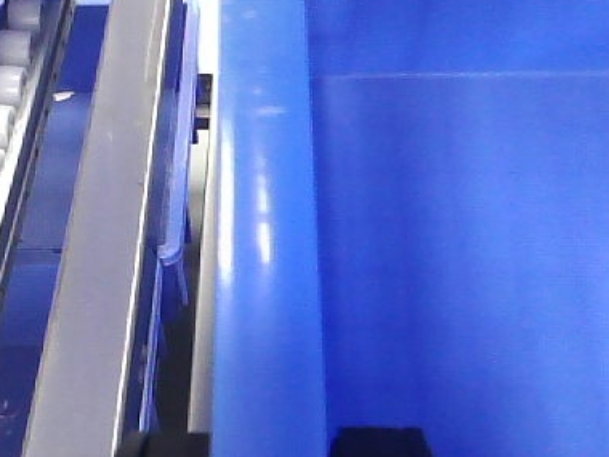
I want to know how far the blue bin located at column 536, row 319 is from the camera. Measure in inches.
Answer: 11.6
Guess how far the point at column 225, row 80 is from the lens. Measure in inches.
Answer: 5.4
I need to know which is nearer the camera, the point at column 117, row 170 or the point at column 290, row 435.
Answer: point at column 290, row 435
Is the point at column 579, row 141 farther from the camera than the point at column 249, row 294?
Answer: yep
Give an estimate of the distance between the point at column 117, row 170 and the blue bin located at column 536, row 319. Measure in inches.
Answer: 8.2
Need the farther of the point at column 457, row 4 and the point at column 146, row 258 from the camera.
Answer: point at column 146, row 258
how far the point at column 146, row 258 from the point at column 225, row 80
Measure in inches.
Answer: 9.6
